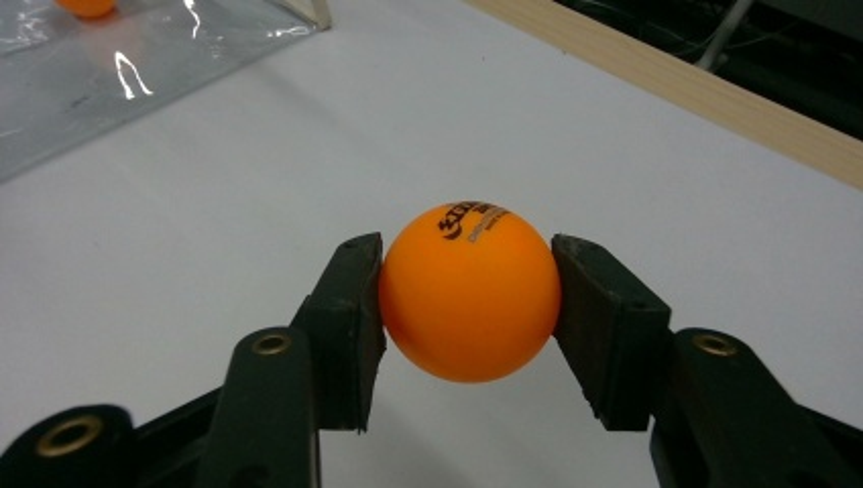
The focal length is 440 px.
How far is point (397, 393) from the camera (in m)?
0.170
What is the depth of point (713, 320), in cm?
19.6
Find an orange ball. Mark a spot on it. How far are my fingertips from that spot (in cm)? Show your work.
Where the fingertips would meet: at (465, 269), depth ~ 11.2 cm
Orange ball: at (469, 289), depth ~ 7.7 cm
Forward = object depth - fingertip depth = 7.7 - 11.2 = -3.5 cm
Right of the fingertips ~ -0.2 cm
Down from the fingertips ~ 0.2 cm
Distance = sqrt(forward**2 + right**2 + down**2) = sqrt((-3.5)**2 + (-0.2)**2 + 0.2**2) = 3.5 cm
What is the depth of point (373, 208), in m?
0.222
